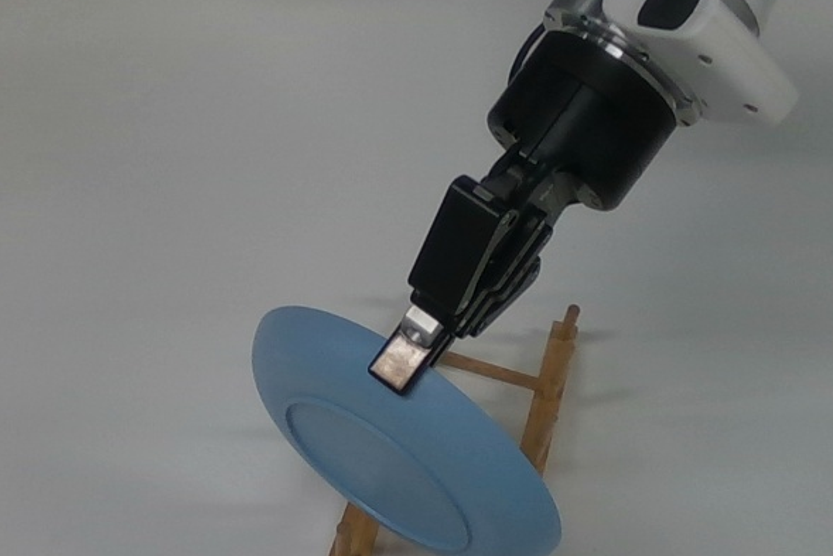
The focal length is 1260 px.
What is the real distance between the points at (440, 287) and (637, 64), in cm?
13.2
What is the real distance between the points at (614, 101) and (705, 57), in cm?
4.8
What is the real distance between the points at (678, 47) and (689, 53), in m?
0.005
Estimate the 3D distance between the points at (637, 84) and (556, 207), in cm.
7.3
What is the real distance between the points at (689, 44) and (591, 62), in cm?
5.0
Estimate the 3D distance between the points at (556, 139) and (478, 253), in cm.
6.4
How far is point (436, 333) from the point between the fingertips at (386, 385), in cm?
3.4
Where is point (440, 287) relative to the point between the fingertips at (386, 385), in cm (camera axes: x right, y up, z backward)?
2.4, 4.4, 3.1
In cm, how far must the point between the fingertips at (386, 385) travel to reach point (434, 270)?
6.2
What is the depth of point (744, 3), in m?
0.557
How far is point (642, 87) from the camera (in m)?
0.571
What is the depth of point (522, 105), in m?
0.561
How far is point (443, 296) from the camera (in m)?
0.555
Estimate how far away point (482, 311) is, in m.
0.608
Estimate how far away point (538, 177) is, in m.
0.549
